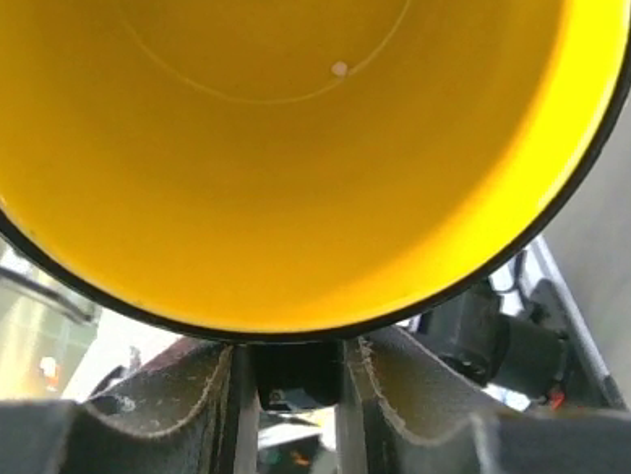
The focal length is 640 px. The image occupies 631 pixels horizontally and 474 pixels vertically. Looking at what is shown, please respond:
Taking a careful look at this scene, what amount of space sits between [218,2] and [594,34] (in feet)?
0.240

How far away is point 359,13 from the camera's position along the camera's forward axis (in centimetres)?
13.2

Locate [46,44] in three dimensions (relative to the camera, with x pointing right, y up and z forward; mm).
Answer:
(-44, 32, 102)

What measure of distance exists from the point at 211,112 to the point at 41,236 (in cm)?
5.0

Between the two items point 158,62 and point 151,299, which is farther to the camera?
point 158,62

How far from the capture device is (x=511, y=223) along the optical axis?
0.337ft

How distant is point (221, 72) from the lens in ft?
0.434

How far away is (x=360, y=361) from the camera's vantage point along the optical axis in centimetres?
9.2

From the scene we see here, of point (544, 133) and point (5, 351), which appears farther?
point (5, 351)

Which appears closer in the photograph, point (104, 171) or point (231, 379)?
point (231, 379)

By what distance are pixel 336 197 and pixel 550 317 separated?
0.534 m

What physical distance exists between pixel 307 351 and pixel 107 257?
0.135 feet

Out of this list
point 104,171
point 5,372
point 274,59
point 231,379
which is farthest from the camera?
point 5,372

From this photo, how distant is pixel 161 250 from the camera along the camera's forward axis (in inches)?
4.21

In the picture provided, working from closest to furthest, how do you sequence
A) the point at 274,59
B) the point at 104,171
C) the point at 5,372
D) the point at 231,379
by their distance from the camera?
the point at 231,379
the point at 104,171
the point at 274,59
the point at 5,372

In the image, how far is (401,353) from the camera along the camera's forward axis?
0.094 m

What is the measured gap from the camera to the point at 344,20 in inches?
5.22

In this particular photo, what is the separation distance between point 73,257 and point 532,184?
72 mm

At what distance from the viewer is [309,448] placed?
354.6 cm

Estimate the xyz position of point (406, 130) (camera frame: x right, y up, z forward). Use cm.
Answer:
(1.8, 2.1, 12.3)

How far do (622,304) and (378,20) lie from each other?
464 millimetres

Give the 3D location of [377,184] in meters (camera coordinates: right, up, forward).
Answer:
(0.012, 0.010, 0.120)

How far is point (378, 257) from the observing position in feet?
0.366
